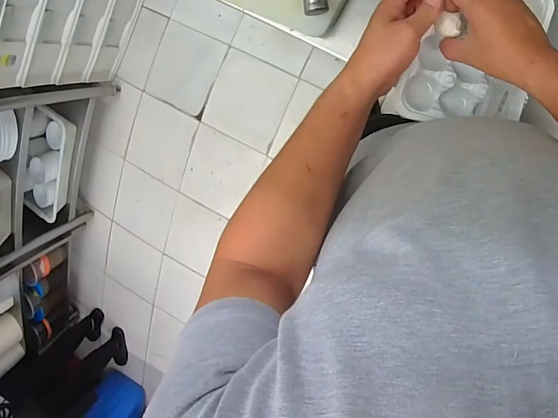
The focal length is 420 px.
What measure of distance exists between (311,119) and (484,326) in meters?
0.287

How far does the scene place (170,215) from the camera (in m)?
1.773

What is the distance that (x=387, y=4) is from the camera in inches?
16.87

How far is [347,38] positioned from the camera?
1.808ft

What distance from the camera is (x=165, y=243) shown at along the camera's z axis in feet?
5.968

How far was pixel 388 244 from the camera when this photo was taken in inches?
11.00

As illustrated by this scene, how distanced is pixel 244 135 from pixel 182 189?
0.371 meters

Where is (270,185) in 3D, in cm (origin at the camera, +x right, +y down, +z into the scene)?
(-0.9, -2.3, 42.8)

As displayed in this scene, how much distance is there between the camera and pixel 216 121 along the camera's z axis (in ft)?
5.220

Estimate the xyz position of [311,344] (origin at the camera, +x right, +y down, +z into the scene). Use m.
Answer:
(0.014, 0.075, 0.229)

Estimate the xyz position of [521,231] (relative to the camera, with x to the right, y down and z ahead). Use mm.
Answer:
(157, 18, 244)

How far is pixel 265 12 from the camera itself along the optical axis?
0.529m

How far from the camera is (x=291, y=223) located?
0.421 meters

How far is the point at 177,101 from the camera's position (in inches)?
63.92
